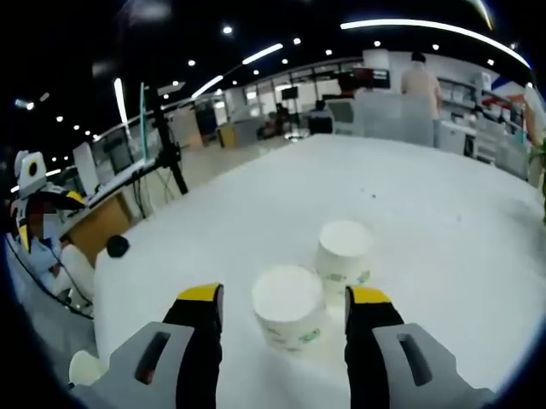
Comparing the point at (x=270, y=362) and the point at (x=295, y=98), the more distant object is the point at (x=295, y=98).
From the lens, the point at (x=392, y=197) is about 32.7 cm away.
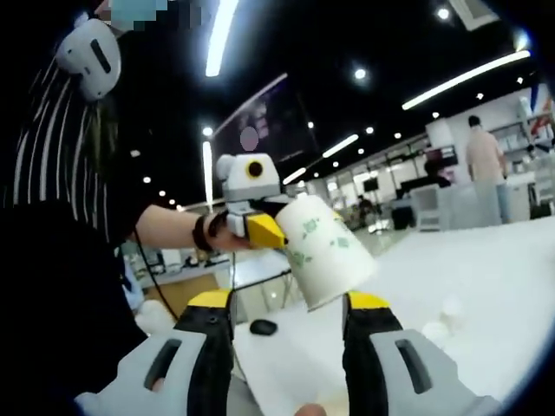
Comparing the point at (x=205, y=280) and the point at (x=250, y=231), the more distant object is the point at (x=205, y=280).
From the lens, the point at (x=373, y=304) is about 8.1 cm away.
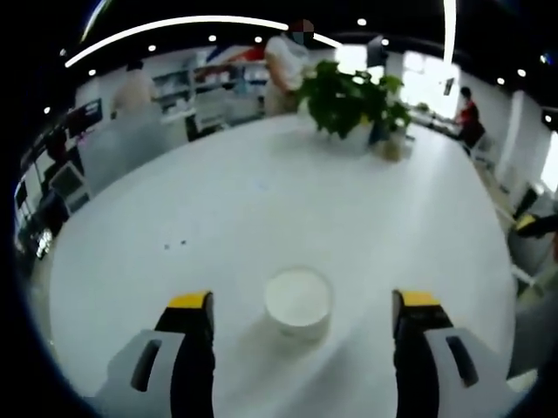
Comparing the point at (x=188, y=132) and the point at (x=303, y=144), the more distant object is the point at (x=188, y=132).
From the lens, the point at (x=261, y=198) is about 35.8 cm away.
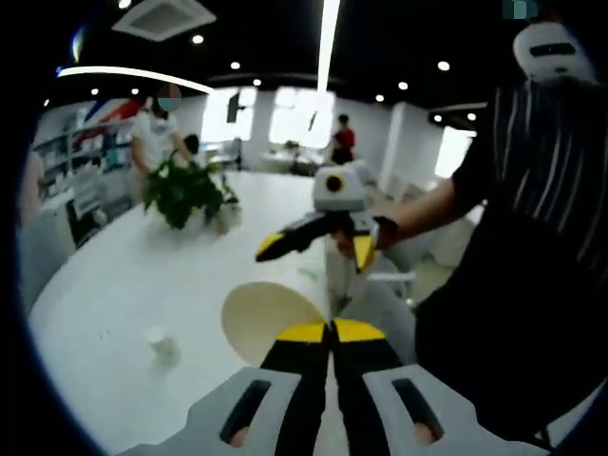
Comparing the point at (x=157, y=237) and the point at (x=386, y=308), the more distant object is the point at (x=157, y=237).
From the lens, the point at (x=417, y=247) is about 126.5 cm away.
